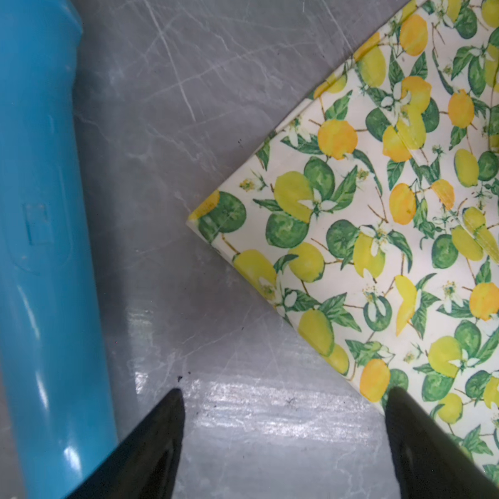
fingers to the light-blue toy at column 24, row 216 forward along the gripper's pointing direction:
1 in
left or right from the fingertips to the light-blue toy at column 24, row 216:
left
